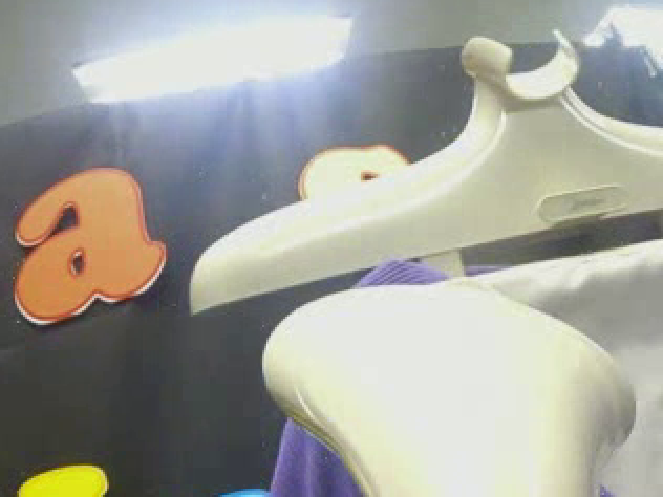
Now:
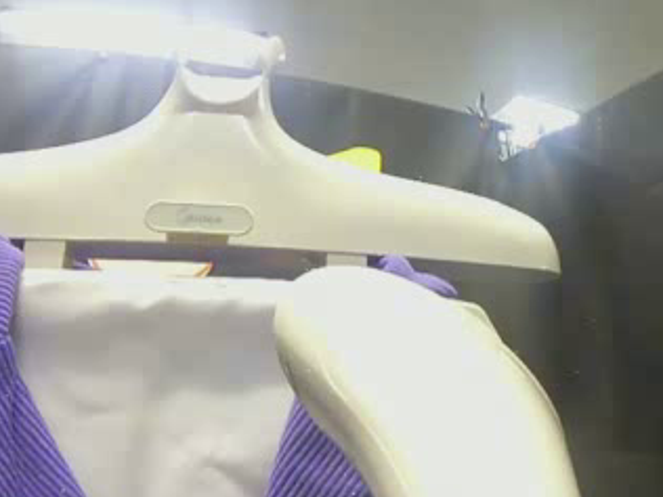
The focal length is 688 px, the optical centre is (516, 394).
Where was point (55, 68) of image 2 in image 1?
[206, 99]
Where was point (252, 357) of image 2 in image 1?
out of view
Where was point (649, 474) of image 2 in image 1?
out of view
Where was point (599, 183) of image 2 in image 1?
out of view
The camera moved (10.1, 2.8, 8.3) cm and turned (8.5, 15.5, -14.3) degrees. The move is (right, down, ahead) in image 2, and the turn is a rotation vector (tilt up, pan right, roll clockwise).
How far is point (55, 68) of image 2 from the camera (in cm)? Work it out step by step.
In image 1: (206, 99)
Lens distortion: too large to triangulate
Depth by eye ≈ 77.0 cm
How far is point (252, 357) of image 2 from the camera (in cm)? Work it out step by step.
In image 1: out of view, so can't triangulate
Depth by eye ≈ 26.9 cm
